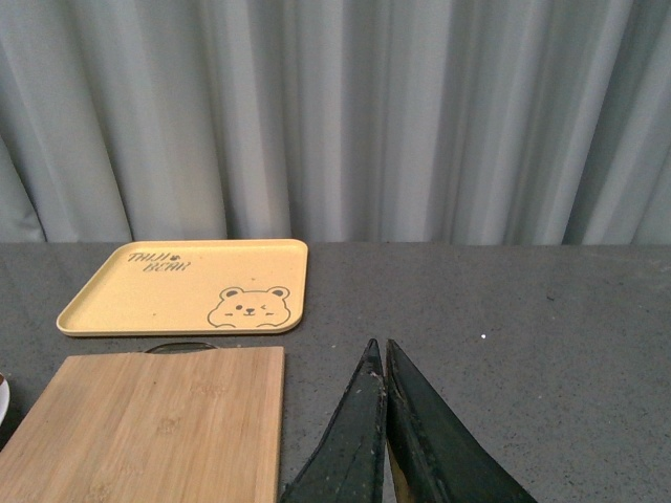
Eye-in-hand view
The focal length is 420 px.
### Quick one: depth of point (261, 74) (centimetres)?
59.1 centimetres

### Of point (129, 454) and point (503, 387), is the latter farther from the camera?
Yes

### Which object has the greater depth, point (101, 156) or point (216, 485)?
Point (101, 156)

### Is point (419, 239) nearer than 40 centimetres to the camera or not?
No

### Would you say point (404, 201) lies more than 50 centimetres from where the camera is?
Yes

